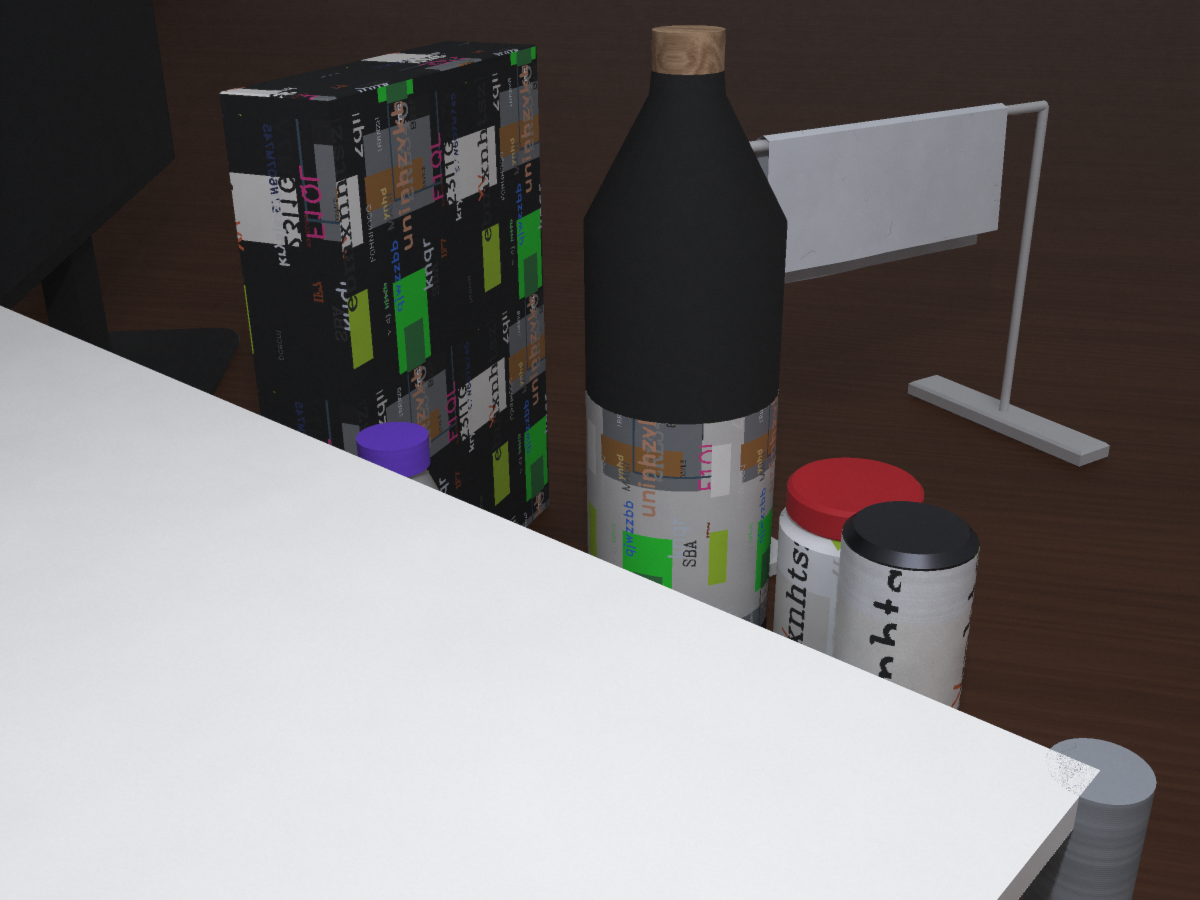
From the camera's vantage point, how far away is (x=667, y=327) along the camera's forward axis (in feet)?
1.72

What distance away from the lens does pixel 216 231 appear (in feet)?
4.78

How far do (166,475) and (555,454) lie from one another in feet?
1.85

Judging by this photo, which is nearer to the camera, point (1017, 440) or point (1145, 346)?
point (1017, 440)

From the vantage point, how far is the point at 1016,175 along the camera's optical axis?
5.545 feet

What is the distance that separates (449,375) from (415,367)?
0.04 meters

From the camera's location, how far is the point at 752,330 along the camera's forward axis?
532 mm

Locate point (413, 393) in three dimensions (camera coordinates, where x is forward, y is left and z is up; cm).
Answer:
(63.4, 9.3, 2.8)

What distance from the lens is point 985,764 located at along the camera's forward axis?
0.22 metres

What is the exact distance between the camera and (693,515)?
0.56 metres

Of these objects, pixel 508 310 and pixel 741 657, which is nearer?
pixel 741 657

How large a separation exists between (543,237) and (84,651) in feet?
3.94

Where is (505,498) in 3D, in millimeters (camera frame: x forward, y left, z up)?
(752, 56, -29)

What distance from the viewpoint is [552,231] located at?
1444 mm

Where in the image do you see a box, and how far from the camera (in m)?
(401, 258), 0.603 m

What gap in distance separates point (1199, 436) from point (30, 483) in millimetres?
817

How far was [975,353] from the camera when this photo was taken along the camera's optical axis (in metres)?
1.07

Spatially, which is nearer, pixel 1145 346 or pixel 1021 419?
pixel 1021 419
